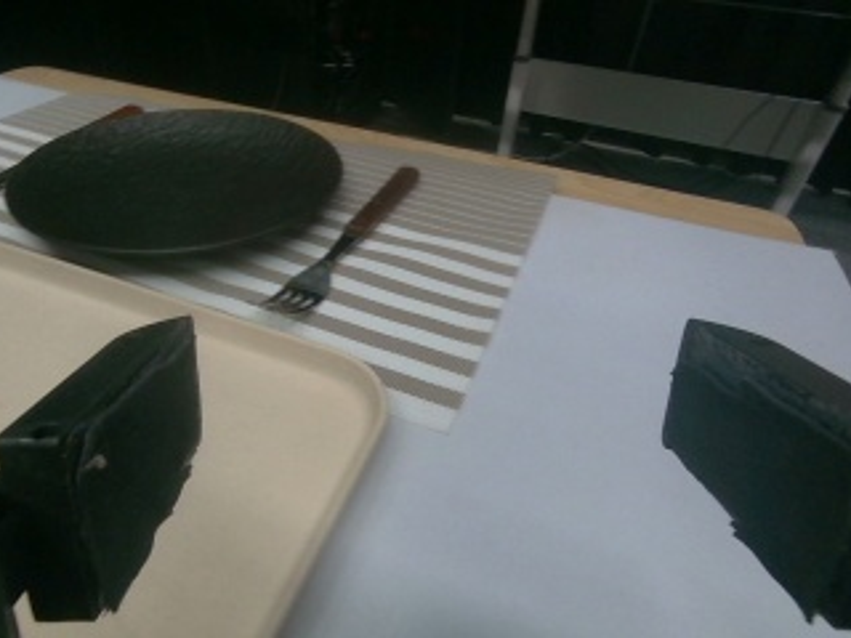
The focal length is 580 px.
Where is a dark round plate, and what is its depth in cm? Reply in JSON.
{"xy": [168, 182], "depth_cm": 39.2}
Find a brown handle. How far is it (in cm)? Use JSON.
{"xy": [400, 184], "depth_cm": 40.1}
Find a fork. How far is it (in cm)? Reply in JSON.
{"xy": [301, 293], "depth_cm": 31.1}
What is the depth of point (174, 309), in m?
0.281
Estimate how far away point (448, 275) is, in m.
0.333
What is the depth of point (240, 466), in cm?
22.3
